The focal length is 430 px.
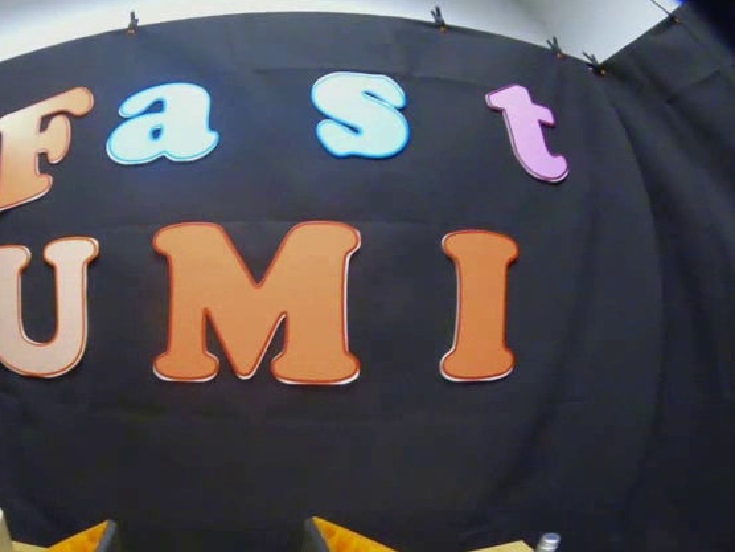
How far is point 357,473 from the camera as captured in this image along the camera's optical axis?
0.683m

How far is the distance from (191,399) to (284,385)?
0.164 m

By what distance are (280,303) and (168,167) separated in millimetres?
342

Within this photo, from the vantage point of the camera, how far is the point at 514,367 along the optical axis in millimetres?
738

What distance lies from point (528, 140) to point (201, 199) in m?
0.643

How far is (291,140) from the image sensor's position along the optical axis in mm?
718

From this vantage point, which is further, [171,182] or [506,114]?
[506,114]

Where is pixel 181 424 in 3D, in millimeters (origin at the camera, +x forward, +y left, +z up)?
(648, 309, -290)

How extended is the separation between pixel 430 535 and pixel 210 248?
734 mm

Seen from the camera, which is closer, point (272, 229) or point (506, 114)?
point (272, 229)

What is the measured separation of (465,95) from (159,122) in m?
0.588

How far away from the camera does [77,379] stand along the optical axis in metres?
0.630

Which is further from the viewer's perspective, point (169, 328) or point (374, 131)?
point (374, 131)

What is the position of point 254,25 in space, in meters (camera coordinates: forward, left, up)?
(0.753, 0.167, 0.613)

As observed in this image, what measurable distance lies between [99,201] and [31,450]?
1.963 feet

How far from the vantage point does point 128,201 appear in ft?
2.209

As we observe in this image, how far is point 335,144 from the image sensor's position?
2.388 ft

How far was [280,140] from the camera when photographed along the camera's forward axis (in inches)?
28.21

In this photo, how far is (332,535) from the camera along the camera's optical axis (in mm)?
120

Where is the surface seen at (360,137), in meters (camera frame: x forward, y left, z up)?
(0.736, -0.004, 0.279)

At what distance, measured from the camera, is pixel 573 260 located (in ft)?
2.548
